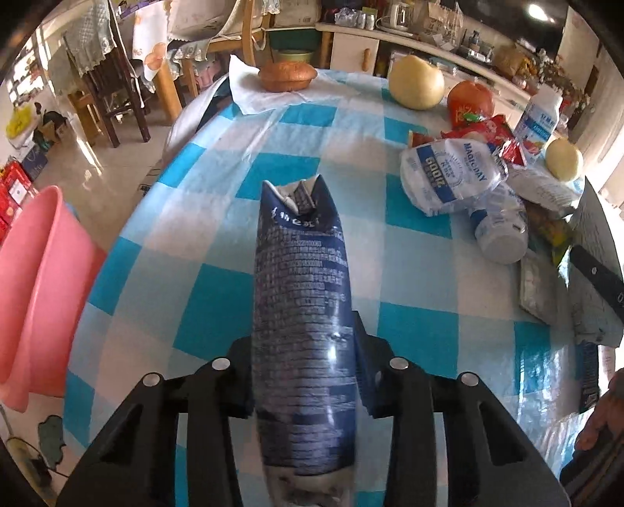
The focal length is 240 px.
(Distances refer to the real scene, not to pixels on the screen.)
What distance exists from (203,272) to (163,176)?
0.11 m

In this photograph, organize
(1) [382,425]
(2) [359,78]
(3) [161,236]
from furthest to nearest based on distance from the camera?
(2) [359,78]
(3) [161,236]
(1) [382,425]

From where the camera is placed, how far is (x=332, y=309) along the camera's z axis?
76 millimetres

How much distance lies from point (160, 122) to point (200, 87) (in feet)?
1.17

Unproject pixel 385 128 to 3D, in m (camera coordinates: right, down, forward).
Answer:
(0.077, -0.139, 0.224)

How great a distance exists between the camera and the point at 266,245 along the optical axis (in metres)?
0.09

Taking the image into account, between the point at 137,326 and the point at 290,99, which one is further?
the point at 290,99

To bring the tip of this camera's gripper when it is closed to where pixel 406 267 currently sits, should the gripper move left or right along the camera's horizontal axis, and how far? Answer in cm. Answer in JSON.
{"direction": "right", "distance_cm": 5.9}

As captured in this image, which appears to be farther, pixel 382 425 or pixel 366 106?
pixel 366 106

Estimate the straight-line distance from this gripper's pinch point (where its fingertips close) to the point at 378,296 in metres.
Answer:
0.04

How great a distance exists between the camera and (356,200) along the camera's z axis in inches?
6.69

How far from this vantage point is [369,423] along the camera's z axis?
100mm

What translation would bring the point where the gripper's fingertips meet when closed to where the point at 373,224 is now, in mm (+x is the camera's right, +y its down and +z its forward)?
(41, -58, 29)

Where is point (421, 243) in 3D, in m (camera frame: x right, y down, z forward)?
(0.074, -0.010, 0.154)

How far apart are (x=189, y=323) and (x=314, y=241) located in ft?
0.30

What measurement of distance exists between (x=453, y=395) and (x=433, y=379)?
0.01m

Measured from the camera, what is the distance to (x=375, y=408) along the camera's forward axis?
6.5cm

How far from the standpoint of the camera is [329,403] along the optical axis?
0.06m

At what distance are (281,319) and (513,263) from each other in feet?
0.63

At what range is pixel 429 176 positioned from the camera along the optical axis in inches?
6.08

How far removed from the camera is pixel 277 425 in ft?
0.20

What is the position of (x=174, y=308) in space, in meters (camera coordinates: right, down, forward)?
(-0.084, 0.031, 0.125)

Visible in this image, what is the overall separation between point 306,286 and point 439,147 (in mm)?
154

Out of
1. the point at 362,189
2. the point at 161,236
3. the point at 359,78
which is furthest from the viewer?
the point at 359,78

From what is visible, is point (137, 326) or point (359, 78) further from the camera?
point (359, 78)

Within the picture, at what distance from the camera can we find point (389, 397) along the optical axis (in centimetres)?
6.6

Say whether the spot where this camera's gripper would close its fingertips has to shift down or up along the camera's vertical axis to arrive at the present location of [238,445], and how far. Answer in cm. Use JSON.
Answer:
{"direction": "down", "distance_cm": 6.2}
